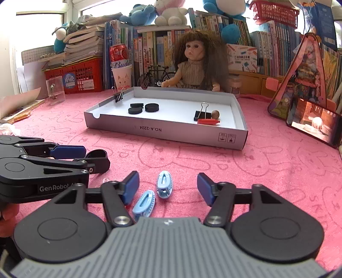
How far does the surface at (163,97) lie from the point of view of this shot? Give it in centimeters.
47.1 cm
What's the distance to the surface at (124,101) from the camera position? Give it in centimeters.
43.9 cm
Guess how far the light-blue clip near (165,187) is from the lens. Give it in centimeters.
15.5 cm
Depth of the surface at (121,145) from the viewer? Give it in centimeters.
25.0 cm
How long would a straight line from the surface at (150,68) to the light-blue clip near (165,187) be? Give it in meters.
0.550 m
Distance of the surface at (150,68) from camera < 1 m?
yes
